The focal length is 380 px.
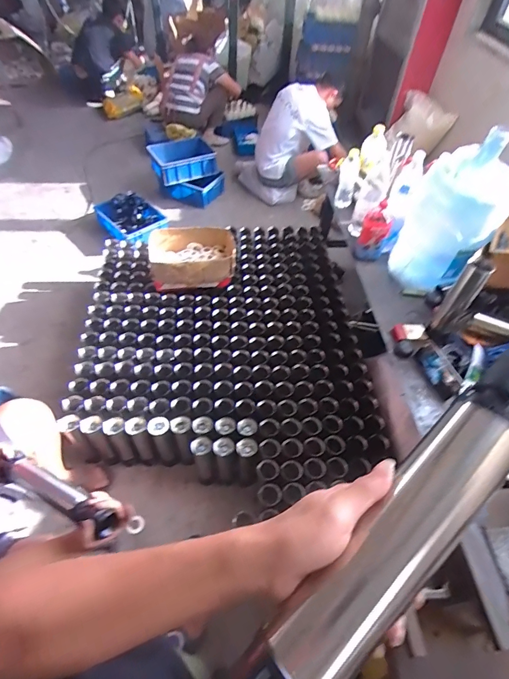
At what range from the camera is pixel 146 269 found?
1.870 metres

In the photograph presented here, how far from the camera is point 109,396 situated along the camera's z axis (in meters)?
1.416

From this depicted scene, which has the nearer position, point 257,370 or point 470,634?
point 470,634

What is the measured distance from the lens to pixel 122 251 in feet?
6.318

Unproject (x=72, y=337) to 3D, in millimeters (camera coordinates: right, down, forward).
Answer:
(-989, -9, 2063)

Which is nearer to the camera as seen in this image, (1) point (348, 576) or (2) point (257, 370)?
(1) point (348, 576)

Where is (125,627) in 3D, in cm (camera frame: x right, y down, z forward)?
(-10.0, 22.4, 29.7)

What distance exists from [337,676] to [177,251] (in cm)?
181.9

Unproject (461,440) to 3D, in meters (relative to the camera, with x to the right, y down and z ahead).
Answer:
(0.163, 0.080, 0.300)

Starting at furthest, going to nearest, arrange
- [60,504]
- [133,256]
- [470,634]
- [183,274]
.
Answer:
1. [133,256]
2. [183,274]
3. [60,504]
4. [470,634]

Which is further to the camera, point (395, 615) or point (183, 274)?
point (183, 274)

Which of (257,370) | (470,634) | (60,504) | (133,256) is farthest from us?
(133,256)

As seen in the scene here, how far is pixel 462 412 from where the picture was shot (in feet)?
1.034

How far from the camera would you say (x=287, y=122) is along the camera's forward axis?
2.569 metres

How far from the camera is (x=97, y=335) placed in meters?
1.617

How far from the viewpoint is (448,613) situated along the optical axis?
60.6cm

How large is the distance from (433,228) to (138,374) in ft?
3.885

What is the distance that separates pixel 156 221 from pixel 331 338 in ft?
4.905

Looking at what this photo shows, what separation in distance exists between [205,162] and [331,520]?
280.0 centimetres

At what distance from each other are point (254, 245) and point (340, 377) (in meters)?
0.927

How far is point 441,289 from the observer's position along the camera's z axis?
1.318 m

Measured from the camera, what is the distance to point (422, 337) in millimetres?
1216

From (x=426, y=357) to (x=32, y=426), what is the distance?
124.8 centimetres
